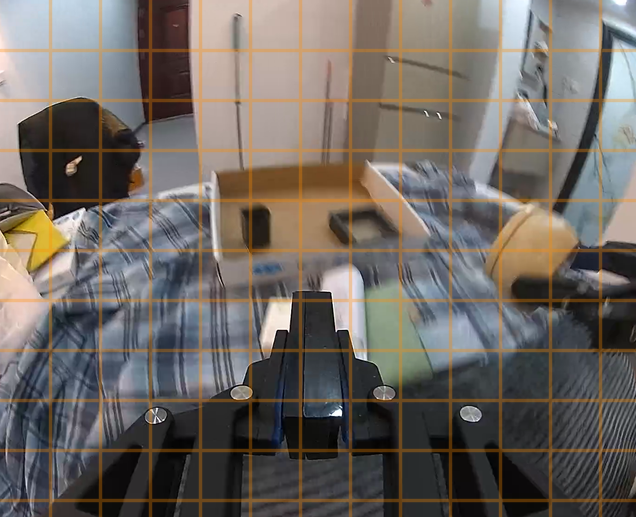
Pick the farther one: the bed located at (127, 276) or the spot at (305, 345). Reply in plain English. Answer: Looks like the bed located at (127, 276).
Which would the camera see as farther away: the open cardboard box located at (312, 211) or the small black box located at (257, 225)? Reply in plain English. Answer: The open cardboard box is further away.
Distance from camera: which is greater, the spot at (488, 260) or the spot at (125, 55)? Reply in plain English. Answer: The spot at (125, 55), I'd say.
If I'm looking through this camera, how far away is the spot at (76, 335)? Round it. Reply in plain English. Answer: The camera is 20 cm from the spot at (76, 335).
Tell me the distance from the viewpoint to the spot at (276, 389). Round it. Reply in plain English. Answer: Approximately 8 cm.
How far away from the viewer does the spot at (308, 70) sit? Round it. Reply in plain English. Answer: Roughly 141 cm from the viewpoint.
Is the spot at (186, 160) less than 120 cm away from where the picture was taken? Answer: No.
